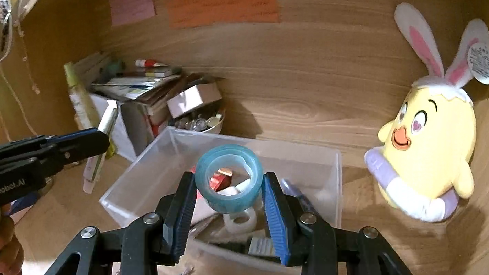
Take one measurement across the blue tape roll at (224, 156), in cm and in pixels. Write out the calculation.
True size ≈ 4.1 cm
Edge pixels: (219, 146), (240, 211)
Size in the image = √((240 - 219)² + (211 - 146)²) = 68 px
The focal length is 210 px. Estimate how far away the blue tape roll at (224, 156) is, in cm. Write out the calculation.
Depth = focal length · true size / size in the image = 210 · 4.1 / 68 = 12.7 cm
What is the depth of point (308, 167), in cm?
26.7
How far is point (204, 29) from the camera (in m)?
0.346
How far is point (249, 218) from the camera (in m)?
0.234
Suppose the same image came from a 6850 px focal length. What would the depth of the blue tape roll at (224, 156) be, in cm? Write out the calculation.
Depth = focal length · true size / size in the image = 6850 · 4.1 / 68 = 413.0 cm
